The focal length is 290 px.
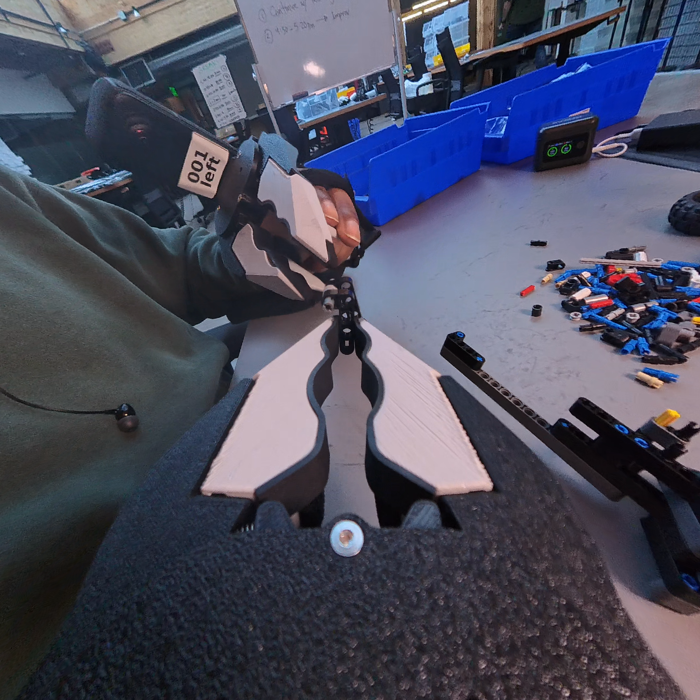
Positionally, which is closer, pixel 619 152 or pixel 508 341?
pixel 508 341

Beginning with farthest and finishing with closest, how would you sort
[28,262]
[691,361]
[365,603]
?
[28,262] > [691,361] > [365,603]

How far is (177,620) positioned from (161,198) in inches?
157.65

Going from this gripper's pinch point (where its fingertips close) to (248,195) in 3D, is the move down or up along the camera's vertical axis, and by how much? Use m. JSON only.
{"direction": "up", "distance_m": 0.095}

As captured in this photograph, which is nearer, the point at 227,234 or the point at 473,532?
the point at 473,532

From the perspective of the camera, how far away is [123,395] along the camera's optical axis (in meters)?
0.23

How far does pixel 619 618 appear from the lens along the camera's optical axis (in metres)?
0.05

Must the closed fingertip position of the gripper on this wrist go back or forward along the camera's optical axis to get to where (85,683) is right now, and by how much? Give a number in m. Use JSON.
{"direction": "back", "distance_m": 0.115}

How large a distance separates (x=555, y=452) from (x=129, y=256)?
434mm

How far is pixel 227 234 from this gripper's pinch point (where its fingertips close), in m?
0.14

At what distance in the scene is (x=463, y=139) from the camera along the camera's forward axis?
1.676ft

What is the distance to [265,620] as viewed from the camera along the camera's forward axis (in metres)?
0.04

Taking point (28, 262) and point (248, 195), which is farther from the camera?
point (28, 262)

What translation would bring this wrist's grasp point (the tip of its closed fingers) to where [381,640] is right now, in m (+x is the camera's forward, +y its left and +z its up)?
(-0.112, -0.004, -0.055)

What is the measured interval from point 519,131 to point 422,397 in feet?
2.12

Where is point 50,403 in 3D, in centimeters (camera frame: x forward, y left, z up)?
(19.2, 19.6, -3.5)

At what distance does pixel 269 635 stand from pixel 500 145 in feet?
2.32

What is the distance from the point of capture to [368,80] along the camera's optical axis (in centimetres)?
243.5

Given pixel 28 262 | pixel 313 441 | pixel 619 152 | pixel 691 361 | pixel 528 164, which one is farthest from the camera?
pixel 528 164

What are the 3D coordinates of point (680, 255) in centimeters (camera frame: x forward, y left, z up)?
(25.9, -29.1, 8.3)

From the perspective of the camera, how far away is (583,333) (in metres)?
0.23

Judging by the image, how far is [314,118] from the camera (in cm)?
241.8

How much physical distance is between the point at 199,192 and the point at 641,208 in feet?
1.50

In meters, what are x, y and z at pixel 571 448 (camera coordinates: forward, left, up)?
(0.149, -0.113, -0.050)

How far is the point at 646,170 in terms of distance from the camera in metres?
0.39

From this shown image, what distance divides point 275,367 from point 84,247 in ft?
1.11

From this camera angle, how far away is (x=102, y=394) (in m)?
0.22
